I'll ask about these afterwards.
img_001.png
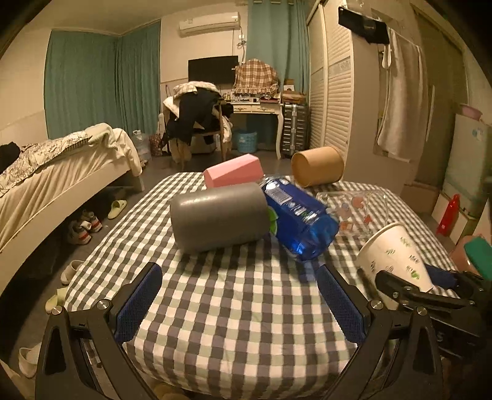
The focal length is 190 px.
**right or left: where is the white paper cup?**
right

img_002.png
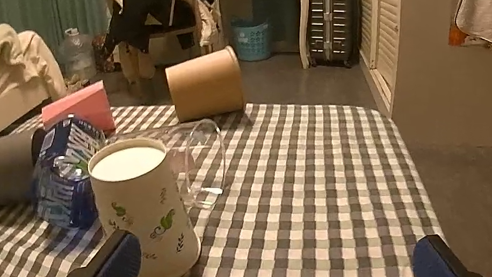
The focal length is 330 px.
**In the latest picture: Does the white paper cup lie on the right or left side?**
left

